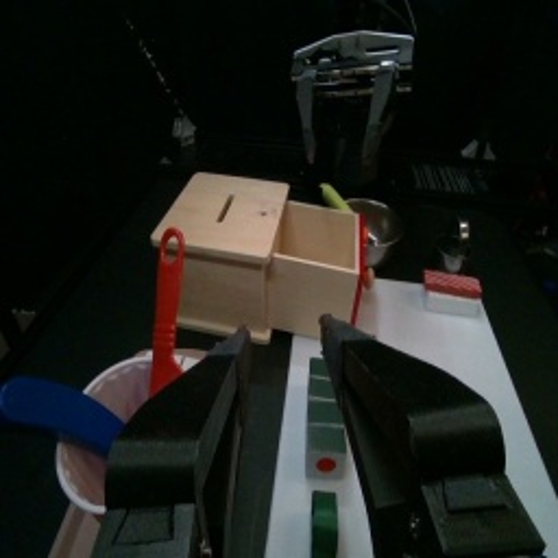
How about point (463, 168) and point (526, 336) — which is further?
point (463, 168)

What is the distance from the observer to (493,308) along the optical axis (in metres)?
0.468

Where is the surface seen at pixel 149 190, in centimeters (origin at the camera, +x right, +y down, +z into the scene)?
(-25.0, -13.0, 65.0)

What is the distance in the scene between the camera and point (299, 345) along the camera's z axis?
0.411 meters

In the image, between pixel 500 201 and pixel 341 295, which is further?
pixel 500 201

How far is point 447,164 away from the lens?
73.9cm

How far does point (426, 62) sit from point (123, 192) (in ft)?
2.113

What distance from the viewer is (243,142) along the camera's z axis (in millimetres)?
801

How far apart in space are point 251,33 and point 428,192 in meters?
0.457

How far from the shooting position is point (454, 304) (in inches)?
17.83

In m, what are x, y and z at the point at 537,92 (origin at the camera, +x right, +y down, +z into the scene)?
(0.545, -0.301, 0.717)

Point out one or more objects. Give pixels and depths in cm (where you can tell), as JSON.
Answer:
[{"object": "tan box", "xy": [219, 229], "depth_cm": 39.3}, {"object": "metal bowl", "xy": [375, 223]}]

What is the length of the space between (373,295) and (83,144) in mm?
450

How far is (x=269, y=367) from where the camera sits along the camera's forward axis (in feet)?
1.285

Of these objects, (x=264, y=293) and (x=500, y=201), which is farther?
(x=500, y=201)

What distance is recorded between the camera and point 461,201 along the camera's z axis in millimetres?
650

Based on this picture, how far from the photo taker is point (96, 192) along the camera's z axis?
0.530 metres

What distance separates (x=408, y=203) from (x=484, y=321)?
0.782ft
